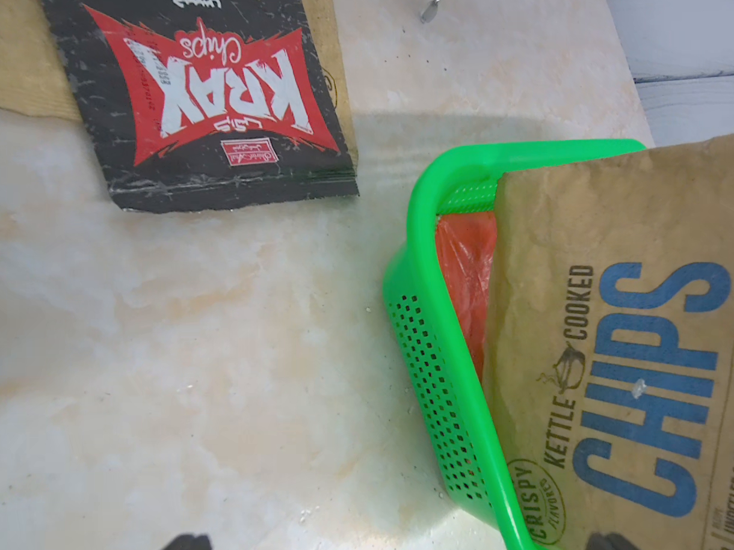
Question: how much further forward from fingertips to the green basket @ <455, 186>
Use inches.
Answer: I'd say 7.5 inches.

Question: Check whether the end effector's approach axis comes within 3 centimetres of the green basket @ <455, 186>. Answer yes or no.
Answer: No.

